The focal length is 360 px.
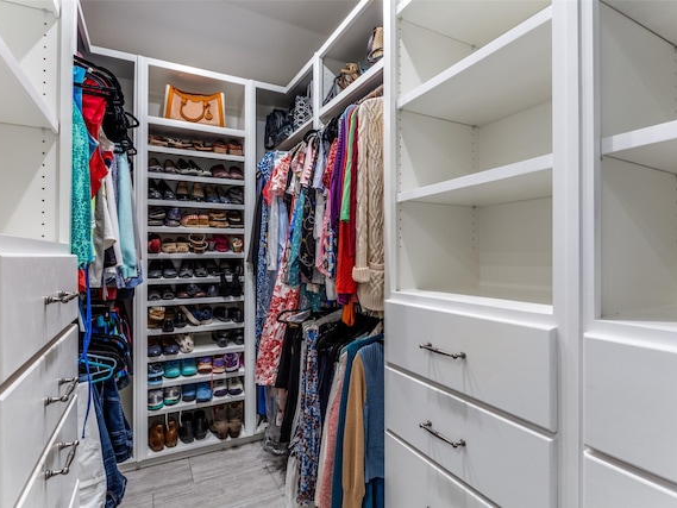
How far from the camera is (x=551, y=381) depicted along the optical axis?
747mm

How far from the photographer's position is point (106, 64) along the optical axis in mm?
2180

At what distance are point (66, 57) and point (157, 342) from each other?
167 centimetres

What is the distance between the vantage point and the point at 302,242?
70.5 inches

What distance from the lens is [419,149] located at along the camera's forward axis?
127 cm

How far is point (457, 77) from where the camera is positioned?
3.39ft

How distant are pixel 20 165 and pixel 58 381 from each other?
60 cm

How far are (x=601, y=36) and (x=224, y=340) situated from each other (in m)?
2.38

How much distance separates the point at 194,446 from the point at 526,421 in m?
2.13

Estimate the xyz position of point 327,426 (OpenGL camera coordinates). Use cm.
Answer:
(-4, -70, -145)

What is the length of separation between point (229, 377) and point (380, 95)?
198 centimetres

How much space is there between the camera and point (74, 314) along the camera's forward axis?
1124mm

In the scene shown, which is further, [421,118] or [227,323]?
[227,323]

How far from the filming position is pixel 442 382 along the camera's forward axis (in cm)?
101

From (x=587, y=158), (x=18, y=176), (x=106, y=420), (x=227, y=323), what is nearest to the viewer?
(x=587, y=158)

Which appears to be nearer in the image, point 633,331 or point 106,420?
point 633,331

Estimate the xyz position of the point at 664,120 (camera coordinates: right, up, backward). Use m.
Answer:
(0.77, 0.31, -0.83)

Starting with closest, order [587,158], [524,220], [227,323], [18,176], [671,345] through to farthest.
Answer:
[671,345], [587,158], [18,176], [524,220], [227,323]

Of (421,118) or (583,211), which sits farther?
(421,118)

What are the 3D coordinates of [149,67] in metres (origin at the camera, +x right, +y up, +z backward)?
(-1.14, 1.13, -2.20)

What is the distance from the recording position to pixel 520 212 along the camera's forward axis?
4.15 ft

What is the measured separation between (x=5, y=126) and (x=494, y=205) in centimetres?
153

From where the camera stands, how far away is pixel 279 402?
2092 millimetres
